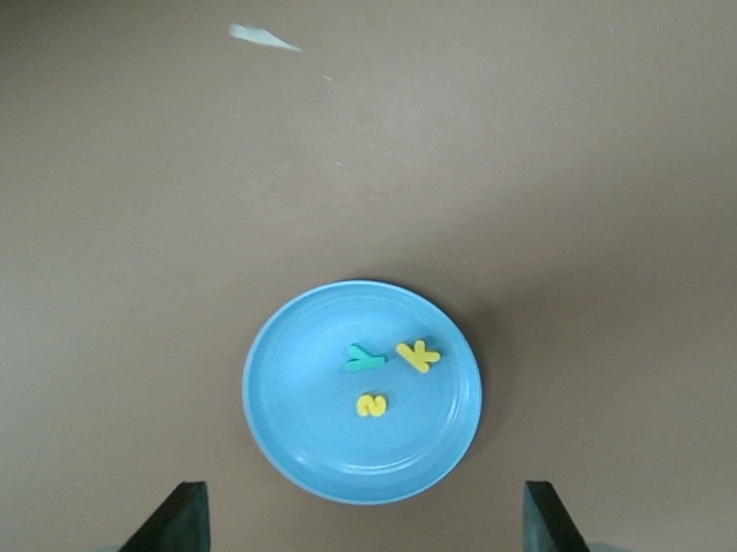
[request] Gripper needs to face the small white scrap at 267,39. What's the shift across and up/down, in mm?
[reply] left by 94 and up by 235
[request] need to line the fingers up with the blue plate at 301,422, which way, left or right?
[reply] left
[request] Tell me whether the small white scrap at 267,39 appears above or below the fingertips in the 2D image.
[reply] above
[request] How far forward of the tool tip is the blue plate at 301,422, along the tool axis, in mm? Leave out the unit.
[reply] 293
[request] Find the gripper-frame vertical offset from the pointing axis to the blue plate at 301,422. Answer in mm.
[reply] down by 78
